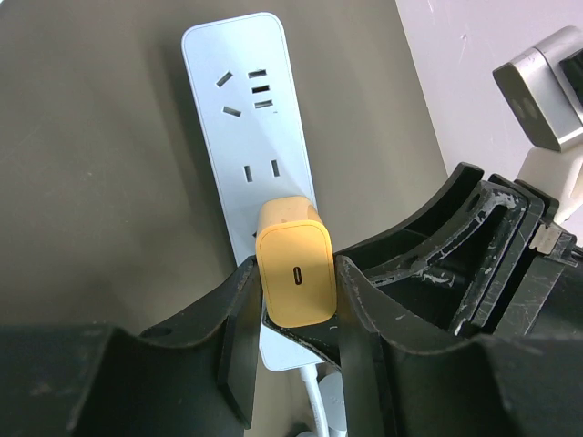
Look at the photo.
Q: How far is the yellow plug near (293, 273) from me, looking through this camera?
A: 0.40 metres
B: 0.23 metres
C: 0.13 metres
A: C
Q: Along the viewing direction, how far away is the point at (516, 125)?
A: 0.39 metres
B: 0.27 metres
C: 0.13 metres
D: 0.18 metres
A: A
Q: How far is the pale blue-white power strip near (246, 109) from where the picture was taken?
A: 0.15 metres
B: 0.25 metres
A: A
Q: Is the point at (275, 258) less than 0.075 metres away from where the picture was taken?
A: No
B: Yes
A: A
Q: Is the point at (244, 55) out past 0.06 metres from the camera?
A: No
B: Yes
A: B
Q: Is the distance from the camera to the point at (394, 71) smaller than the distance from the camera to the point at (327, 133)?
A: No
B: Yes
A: A
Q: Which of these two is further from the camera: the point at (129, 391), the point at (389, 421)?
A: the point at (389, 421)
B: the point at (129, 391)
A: A
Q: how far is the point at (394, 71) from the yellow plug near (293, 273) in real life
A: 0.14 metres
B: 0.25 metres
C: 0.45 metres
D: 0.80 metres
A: B
